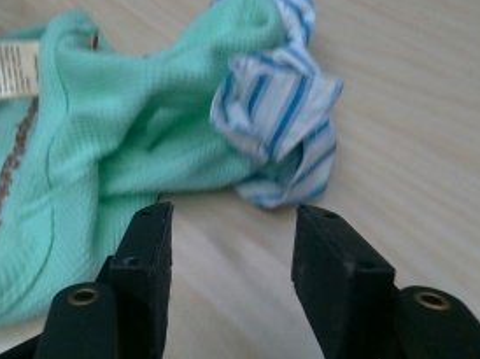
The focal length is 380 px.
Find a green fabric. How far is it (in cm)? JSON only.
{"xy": [125, 146], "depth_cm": 17.0}
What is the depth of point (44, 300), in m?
0.148
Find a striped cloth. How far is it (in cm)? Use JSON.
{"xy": [277, 95], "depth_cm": 16.0}
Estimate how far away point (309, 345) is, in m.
0.144
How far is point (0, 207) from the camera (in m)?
0.179
